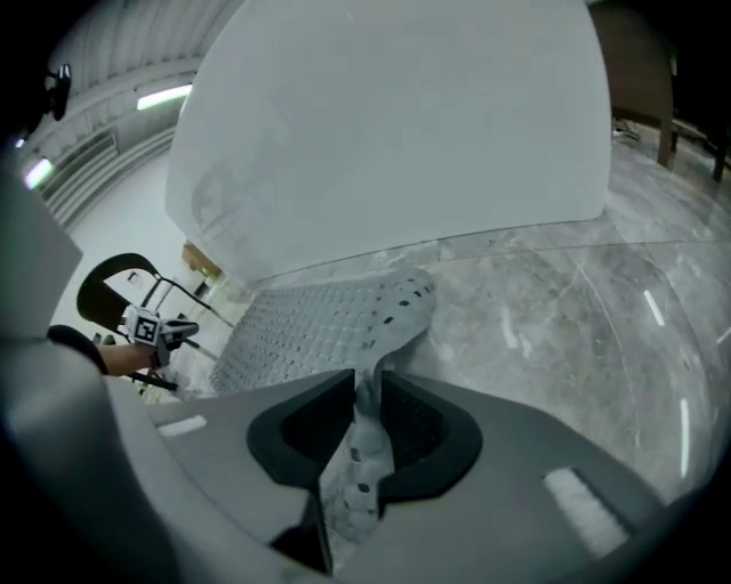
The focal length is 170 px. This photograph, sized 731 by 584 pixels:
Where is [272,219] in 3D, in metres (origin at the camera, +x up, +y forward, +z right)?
(0.189, 0.425, -0.271)

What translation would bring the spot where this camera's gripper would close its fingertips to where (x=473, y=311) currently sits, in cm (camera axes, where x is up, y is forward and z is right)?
(1.9, 10.7, 14.9)

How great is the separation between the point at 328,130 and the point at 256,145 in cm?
17.3

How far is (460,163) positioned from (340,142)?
199mm

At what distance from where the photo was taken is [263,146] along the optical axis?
0.849 feet

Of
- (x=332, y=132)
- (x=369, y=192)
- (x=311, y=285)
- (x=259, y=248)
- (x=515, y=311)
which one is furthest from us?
(x=259, y=248)

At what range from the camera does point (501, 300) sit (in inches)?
7.89

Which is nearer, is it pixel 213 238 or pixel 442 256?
pixel 442 256

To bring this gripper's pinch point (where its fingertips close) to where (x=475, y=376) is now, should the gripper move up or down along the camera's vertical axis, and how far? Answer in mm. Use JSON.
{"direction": "down", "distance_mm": 49}

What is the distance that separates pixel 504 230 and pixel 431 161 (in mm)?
188

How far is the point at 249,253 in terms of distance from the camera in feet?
1.948

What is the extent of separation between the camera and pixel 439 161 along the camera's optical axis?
0.740 ft

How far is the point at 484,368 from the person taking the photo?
0.164 metres

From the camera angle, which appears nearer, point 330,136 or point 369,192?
point 330,136

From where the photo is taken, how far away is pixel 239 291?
82.3cm

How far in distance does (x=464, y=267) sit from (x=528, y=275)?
0.101 meters

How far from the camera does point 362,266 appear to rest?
16.39 inches

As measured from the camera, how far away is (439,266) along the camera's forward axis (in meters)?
0.297

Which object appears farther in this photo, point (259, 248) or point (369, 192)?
point (259, 248)

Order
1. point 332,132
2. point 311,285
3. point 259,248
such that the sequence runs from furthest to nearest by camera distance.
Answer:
point 259,248 → point 311,285 → point 332,132

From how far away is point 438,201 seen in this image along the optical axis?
280 mm

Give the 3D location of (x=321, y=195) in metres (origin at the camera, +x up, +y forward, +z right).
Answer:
(0.197, 0.335, -0.103)

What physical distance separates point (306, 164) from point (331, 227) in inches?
6.02

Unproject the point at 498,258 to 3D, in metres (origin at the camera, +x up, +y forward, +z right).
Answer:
(0.048, 0.243, 0.212)

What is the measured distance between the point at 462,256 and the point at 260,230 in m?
0.553

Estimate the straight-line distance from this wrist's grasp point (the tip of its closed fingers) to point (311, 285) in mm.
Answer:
384

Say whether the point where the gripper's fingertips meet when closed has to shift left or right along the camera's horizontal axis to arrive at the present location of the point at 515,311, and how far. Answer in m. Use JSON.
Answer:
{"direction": "right", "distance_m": 0.195}
